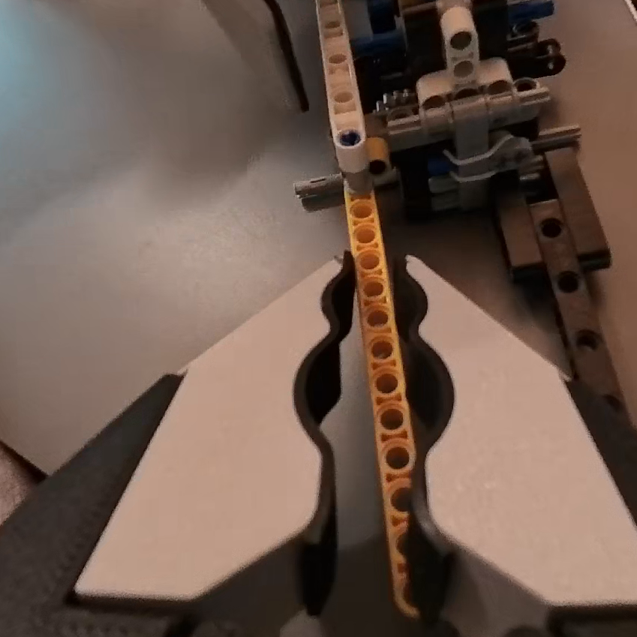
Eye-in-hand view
Q: I'm trying to tell which is farther from the camera, point column 270, row 505 or point column 500, row 44.
A: point column 500, row 44
Q: I'm trying to tell which is farther from the camera, point column 347, row 526 or point column 298, row 29.
A: point column 298, row 29
Q: I'm trying to tell which is farther from the camera, point column 29, row 364 or point column 160, row 109.
A: point column 160, row 109
Q: Not the pixel distance, the real one: how far is point column 500, row 44 from point column 262, row 115? Use centimeters.
A: ~9.7 centimetres
Q: Give me the depth of point column 262, row 115. Use centimeters.
A: ~21.7 centimetres
Q: What distance is there between point column 347, row 526 and point column 29, row 364? Use centimeters.
A: ~11.0 centimetres
Q: Estimate, in the real 3D scene, the distance from point column 298, row 29 to point column 160, row 109. Use centimeters.
A: ~6.1 centimetres
